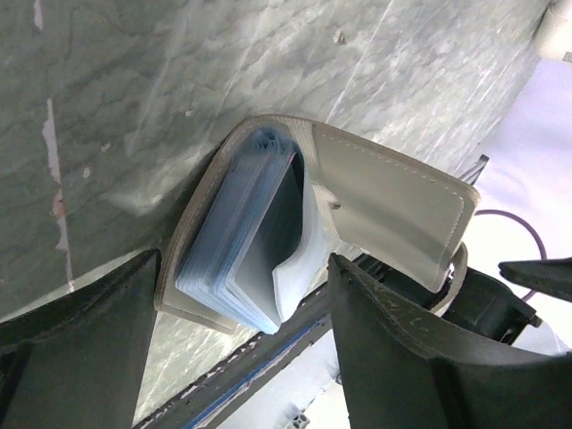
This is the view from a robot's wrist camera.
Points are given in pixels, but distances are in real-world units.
point x=543, y=33 distance from point x=143, y=355 ... 46 cm
point x=100, y=409 depth value ... 9 cm
estimated depth of point x=543, y=33 ... 41 cm
point x=319, y=65 z-depth ... 17 cm
